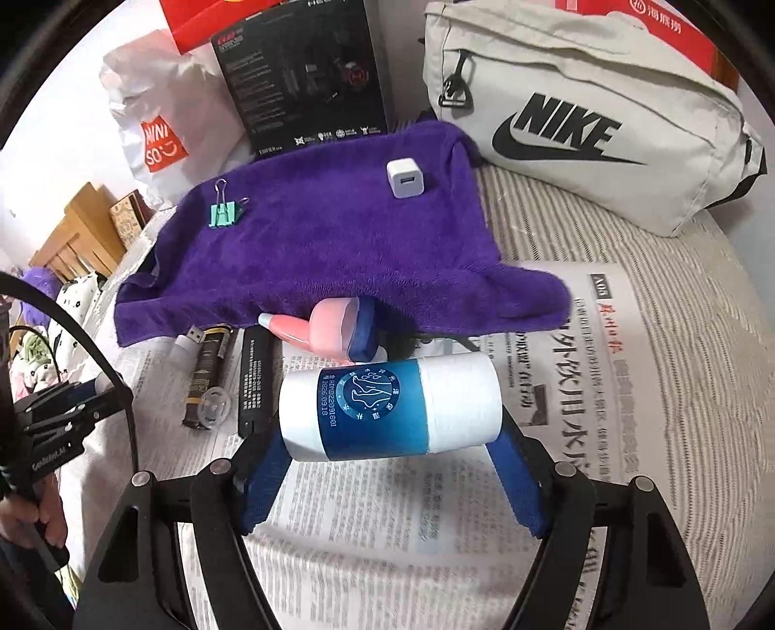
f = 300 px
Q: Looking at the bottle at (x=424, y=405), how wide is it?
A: 3cm, roughly.
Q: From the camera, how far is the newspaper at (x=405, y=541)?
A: Close to 11cm.
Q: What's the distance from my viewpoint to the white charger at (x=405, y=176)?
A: 23cm or so.
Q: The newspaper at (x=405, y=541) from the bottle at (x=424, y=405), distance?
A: That's roughly 8cm.
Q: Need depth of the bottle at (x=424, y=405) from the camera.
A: It's roughly 9cm from the lens.
